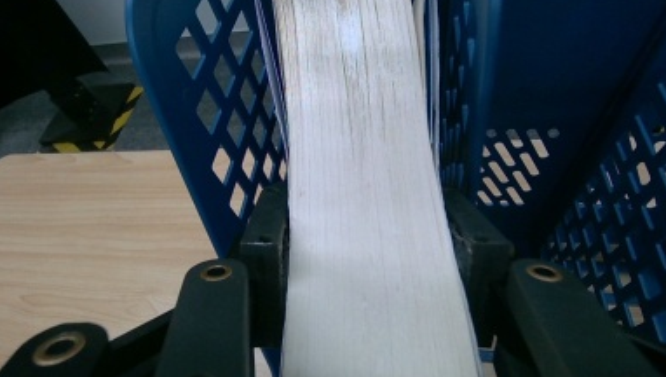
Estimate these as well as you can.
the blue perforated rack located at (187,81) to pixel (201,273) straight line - 6.9 centimetres
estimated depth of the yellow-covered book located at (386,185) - yellow-covered book not visible
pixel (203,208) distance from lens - 12.5 centimetres
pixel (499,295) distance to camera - 7.2 centimetres
